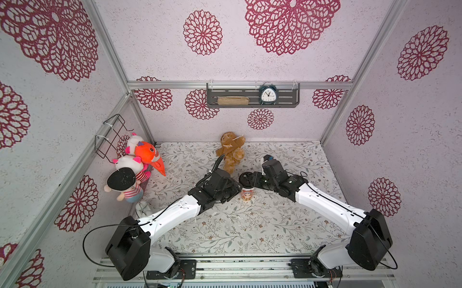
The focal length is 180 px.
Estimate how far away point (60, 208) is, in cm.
55.8
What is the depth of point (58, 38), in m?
0.59
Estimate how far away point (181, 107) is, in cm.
107.1
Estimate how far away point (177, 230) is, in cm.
86.1
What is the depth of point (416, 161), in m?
0.65
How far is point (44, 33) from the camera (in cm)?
54.0
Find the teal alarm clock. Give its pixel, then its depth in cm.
(268, 93), 91.5 cm
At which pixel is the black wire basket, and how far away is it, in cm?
(107, 147), 76.6 cm
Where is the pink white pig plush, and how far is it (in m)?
(129, 160), 0.858 m
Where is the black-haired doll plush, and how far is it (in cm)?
(124, 180), 78.0 cm
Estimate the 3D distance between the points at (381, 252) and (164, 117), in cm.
114.6
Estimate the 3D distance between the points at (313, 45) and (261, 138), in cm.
60.3
